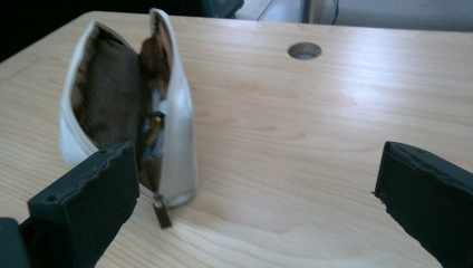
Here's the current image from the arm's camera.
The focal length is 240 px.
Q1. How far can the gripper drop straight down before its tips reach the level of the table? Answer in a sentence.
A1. The tips are 115 millimetres up.

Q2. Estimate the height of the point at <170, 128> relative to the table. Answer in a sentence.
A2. Its height is 88 millimetres.

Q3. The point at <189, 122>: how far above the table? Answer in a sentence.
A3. Its height is 89 millimetres.

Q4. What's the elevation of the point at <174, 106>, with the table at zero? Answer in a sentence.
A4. Its height is 100 millimetres.

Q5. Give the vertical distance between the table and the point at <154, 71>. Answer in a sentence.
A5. It's 20 millimetres up.

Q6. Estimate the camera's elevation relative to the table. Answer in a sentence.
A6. The camera is at 204 millimetres.

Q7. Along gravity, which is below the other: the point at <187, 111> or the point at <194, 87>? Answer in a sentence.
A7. It's the point at <194, 87>.

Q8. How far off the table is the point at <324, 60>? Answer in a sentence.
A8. Its height is 0 millimetres.

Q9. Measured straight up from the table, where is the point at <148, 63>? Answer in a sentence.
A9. It's 33 millimetres up.

